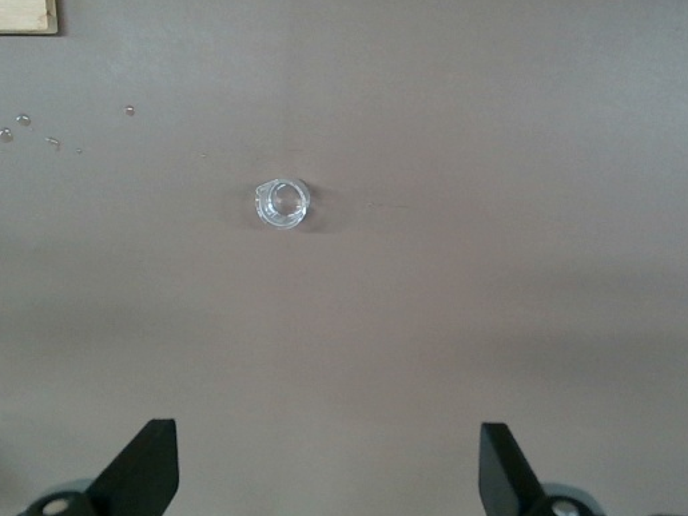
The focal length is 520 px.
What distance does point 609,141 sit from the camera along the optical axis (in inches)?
20.75

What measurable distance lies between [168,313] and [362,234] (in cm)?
24.4

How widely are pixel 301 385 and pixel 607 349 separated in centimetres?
35.6

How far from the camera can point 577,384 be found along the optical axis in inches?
23.24

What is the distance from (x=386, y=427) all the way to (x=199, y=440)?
23.0 centimetres

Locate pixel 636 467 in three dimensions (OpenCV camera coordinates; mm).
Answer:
(352, 252, 608)

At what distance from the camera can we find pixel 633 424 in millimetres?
596

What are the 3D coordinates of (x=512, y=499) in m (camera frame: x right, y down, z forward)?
(0.036, 0.051, 0.109)

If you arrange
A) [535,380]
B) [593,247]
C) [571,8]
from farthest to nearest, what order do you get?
[535,380]
[593,247]
[571,8]

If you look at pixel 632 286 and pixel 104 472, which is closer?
pixel 104 472

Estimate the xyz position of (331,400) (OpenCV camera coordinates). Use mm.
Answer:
(-14, 169, 619)

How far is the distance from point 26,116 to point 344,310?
1.340 feet

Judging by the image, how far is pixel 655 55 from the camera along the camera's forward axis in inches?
19.85

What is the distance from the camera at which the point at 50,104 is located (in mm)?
567

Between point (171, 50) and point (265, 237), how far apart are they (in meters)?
0.219

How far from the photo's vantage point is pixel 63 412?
652 millimetres

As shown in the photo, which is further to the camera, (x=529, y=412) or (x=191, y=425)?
(x=191, y=425)

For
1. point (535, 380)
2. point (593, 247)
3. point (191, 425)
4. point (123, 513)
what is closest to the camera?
point (123, 513)

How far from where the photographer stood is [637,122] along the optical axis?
520 mm

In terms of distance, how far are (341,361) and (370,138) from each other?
0.843ft

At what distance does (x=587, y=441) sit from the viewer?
23.85 inches

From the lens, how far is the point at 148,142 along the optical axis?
56.7 cm

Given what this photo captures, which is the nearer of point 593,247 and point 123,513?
point 123,513
